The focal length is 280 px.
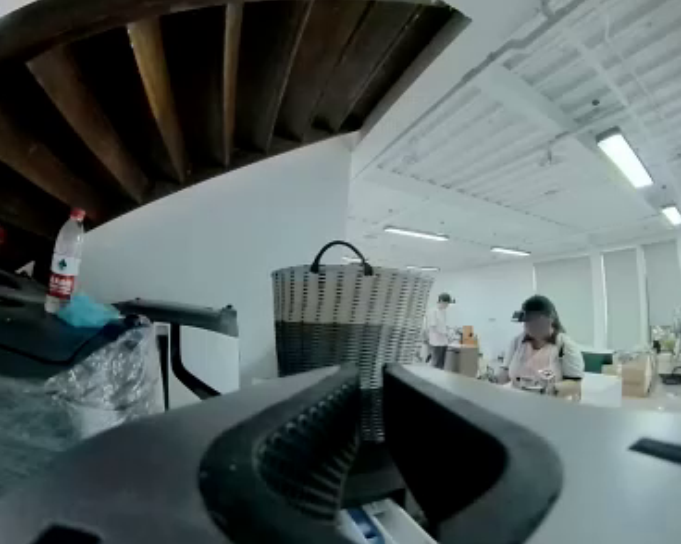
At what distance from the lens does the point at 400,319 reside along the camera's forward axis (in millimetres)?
668

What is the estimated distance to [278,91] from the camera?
113.6 centimetres

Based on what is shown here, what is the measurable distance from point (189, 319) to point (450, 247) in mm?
4275

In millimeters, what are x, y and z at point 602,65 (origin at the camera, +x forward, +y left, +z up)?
(820, -1334, 1009)

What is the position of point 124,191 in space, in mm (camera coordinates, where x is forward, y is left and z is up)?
(1283, 1173, 390)

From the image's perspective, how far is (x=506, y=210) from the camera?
3351 mm

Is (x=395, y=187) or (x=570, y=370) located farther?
(x=395, y=187)

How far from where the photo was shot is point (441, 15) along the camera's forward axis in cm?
96.5

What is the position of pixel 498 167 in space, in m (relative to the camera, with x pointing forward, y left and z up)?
(2.391, -1.581, 1.015)

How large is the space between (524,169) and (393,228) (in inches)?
83.33

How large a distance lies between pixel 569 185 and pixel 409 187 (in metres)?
1.875

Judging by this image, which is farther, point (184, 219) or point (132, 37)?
point (184, 219)

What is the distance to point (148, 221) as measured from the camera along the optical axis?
150.7 centimetres

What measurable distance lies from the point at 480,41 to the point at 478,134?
1.140m

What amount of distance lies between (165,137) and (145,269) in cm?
82.3

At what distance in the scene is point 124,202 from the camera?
1.427 metres

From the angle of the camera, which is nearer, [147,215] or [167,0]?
[167,0]

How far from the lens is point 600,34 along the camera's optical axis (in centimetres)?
78.9

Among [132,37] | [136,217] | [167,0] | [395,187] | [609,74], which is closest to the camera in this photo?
[167,0]

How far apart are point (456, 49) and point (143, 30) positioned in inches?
50.82

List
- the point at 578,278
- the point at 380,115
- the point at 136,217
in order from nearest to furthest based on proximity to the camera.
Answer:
1. the point at 136,217
2. the point at 380,115
3. the point at 578,278

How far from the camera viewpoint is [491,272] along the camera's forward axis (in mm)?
5228

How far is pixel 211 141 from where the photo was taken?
1.353 meters
